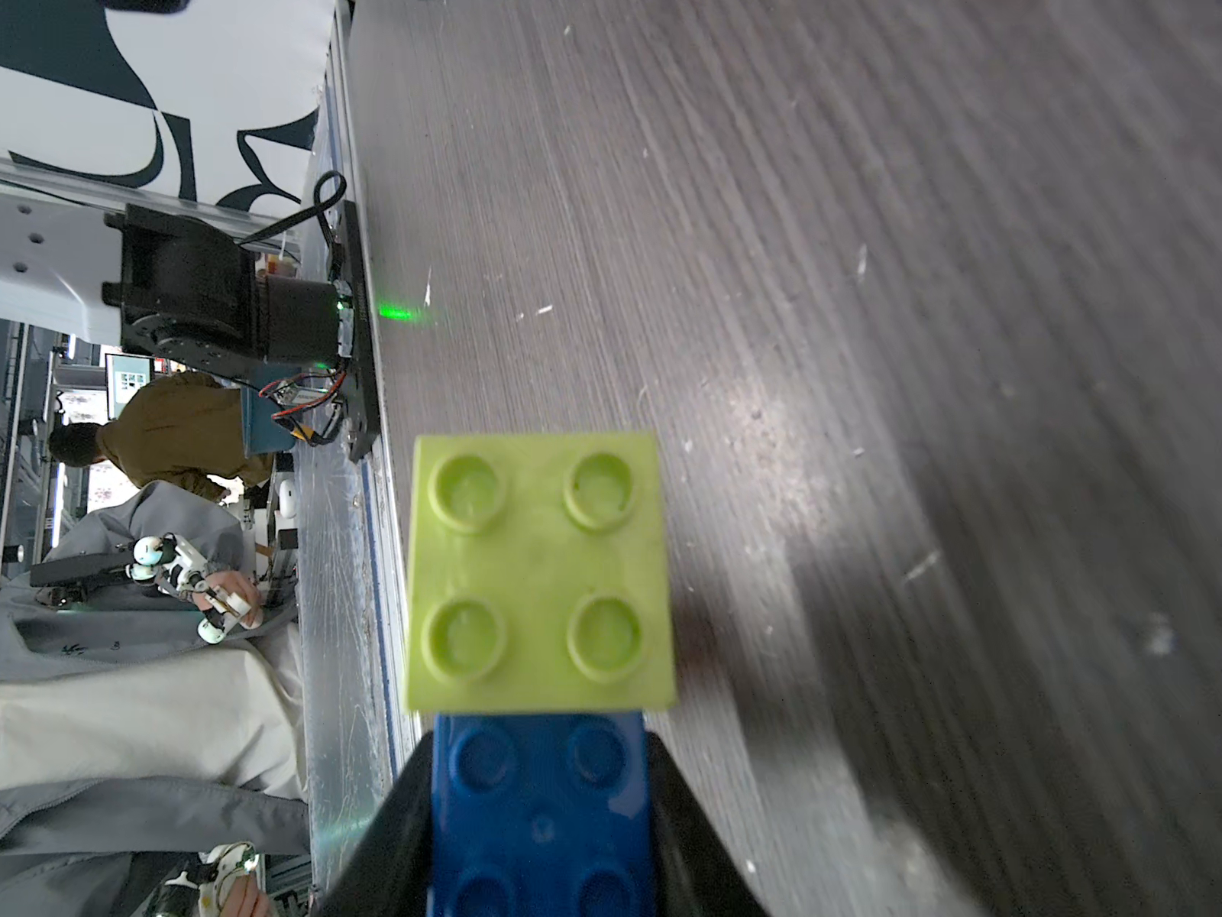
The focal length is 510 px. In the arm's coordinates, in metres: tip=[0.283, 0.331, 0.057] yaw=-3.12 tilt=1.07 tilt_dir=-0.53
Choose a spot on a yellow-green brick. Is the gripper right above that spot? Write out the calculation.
Yellow-green brick: at (536, 558)
Where the gripper would land: (718, 699)
Error right in the picture ≈ 0.019 m, ignoring height (the point only appears left of the landing spot because of the viewpoint)
Error up in the picture ≈ 0.038 m
Picture right, in the arm's axes = (cos(yaw), sin(yaw)) = (cos(-3.12), sin(-3.12)) = (-1.000, -0.022)
Picture up, in the arm's axes = (-sin(yaw), cos(yaw)) = (0.022, -1.000)
Move = error right × picture right + error up × picture up = 0.019 × (-1.000, -0.022) + 0.038 × (0.022, -1.000) = (-0.018, -0.038) m
Target = tip + move = (0.283, 0.331) + (-0.018, -0.038) = (0.265, 0.293) m
Length of the move = √((-0.018)² + (-0.038)²) = 0.042 m
Lined up (within 0.02 m)? 0.042 ≥ 0.02, so no
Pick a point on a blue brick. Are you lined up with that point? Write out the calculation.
Blue brick: at (541, 804)
Where the gripper would land: (718, 699)
Error right in the picture ≈ 0.020 m, ignoring height (the point only appears left of the landing spot because of the viewpoint)
Error up in the picture ≈ 0.007 m, ignoring height (the point only appears below the landing spot because of the viewpoint)
Picture right, in the arm's axes = (cos(yaw), sin(yaw)) = (cos(-3.12), sin(-3.12)) = (-1.000, -0.022)
Picture up, in the arm's axes = (-sin(yaw), cos(yaw)) = (0.022, -1.000)
Move = error right × picture right + error up × picture up = 0.020 × (-1.000, -0.022) + 0.007 × (0.022, -1.000) = (-0.020, -0.007) m
Target = tip + move = (0.283, 0.331) + (-0.020, -0.007) = (0.263, 0.324) m
Length of the move = √((-0.020)² + (-0.007)²) = 0.021 m
Lined up (within 0.02 m)? 0.021 ≥ 0.02, so no
